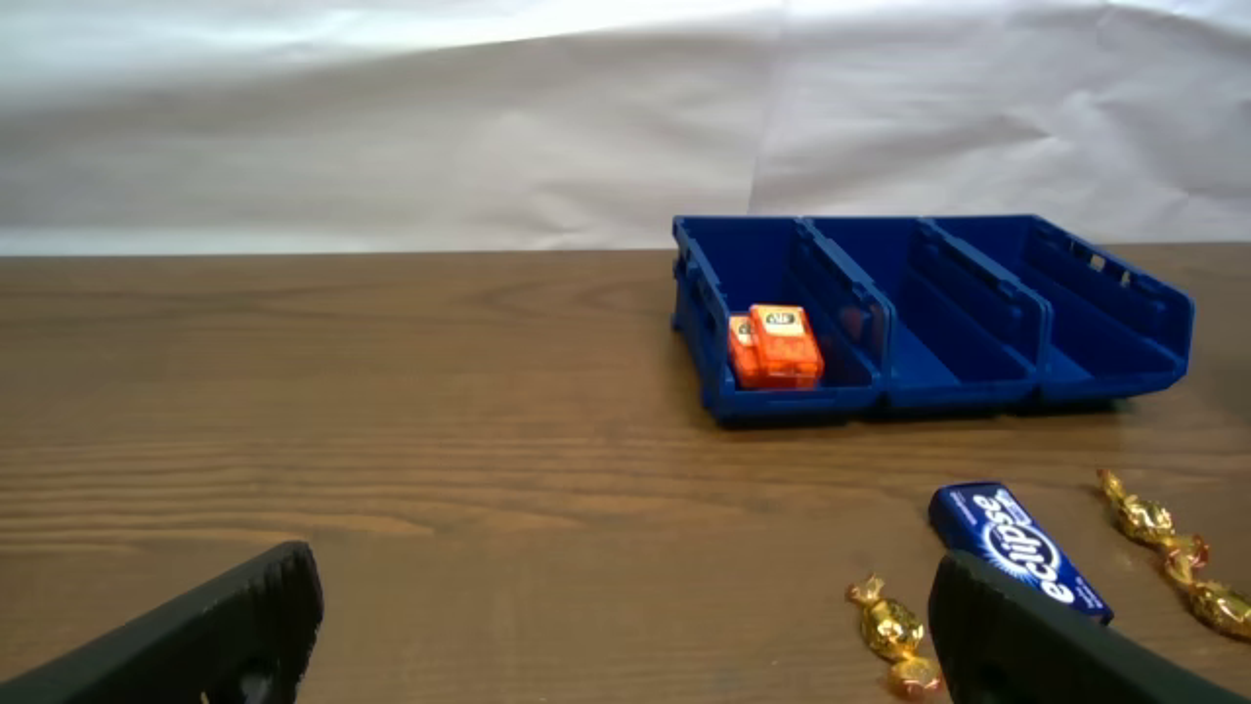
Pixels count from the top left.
### If an object sitting exactly at the photo's centre swapped places with the blue candy pack, which way would that object move, left or right? Format: JSON
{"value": "right"}

### Turned upside down by a half turn, would the image show the blue candy pack in its right half? Format: JSON
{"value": "no"}

